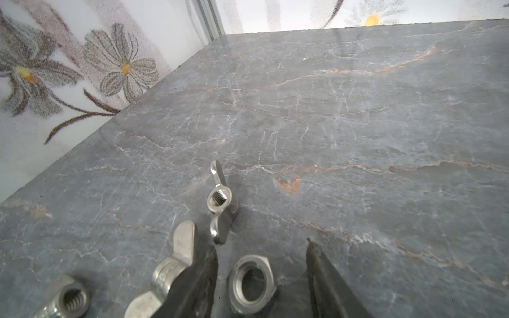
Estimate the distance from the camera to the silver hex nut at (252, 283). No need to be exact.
10 centimeters.

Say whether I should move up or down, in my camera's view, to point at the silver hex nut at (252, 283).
Down.

